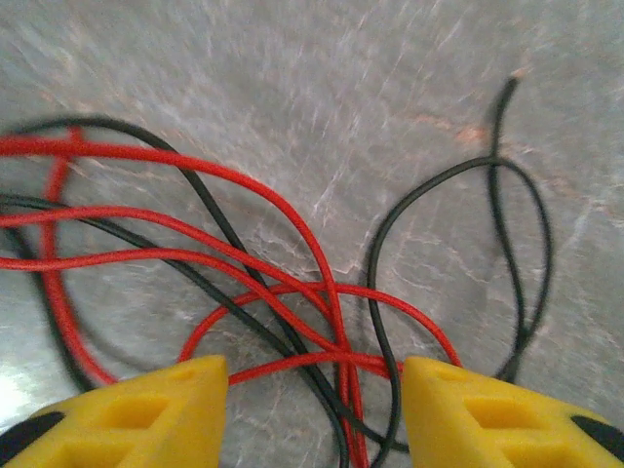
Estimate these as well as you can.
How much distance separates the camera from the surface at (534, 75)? 0.160 meters
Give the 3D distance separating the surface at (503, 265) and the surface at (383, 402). 0.073 meters
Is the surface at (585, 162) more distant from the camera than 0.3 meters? no
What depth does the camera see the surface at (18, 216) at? 0.110 meters
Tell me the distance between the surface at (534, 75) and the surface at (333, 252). 0.115 meters
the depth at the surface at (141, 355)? 0.123 meters
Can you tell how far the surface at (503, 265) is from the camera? 0.155 meters
